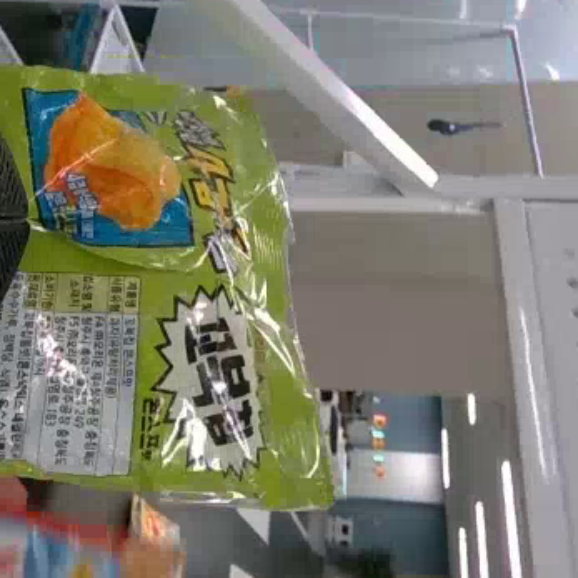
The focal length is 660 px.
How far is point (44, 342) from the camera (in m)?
0.159
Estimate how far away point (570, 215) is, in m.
0.331
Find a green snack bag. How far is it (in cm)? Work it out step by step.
Location: (137, 367)
Endpoints: (43, 477), (67, 71)
Span in pixels = √((67 − 43)² + (477 − 71)²) = 407 px
Real span ≈ 10.6 cm
Distance from the camera = focal length × real span / span in pixels = 660 × 10.6 / 407 = 17.2 cm
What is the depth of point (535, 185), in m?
0.345
